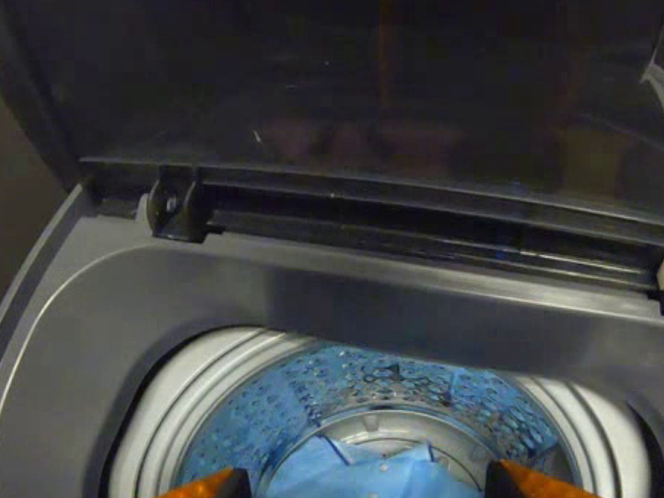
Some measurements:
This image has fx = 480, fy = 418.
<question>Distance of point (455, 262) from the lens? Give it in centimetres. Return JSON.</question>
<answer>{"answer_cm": 18.5}</answer>
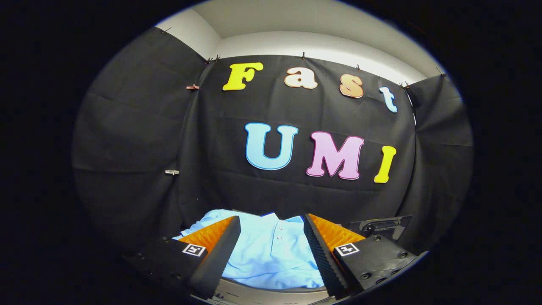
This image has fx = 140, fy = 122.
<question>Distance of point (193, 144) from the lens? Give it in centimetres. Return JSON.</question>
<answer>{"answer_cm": 84.6}</answer>
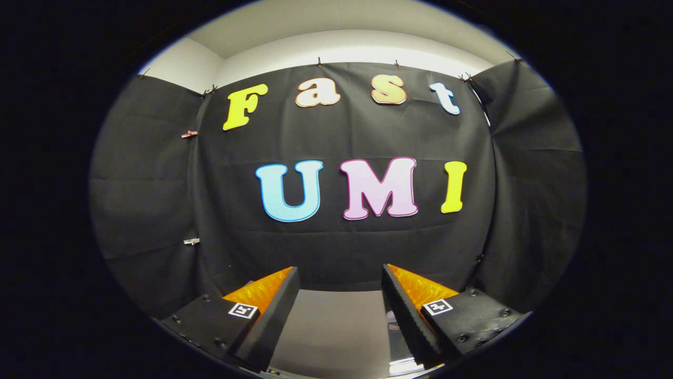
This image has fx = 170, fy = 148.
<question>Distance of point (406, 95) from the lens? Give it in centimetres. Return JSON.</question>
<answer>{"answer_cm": 73.2}</answer>
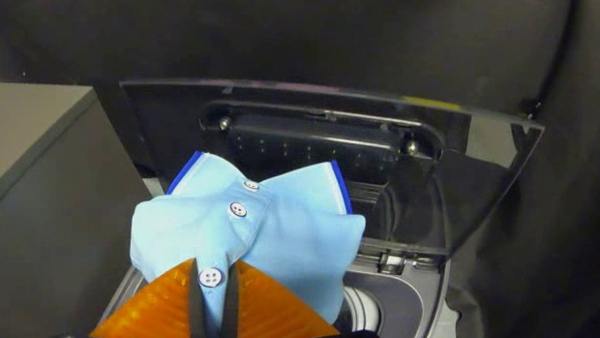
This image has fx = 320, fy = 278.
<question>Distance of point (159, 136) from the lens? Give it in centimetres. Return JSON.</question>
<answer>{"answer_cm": 29.4}</answer>
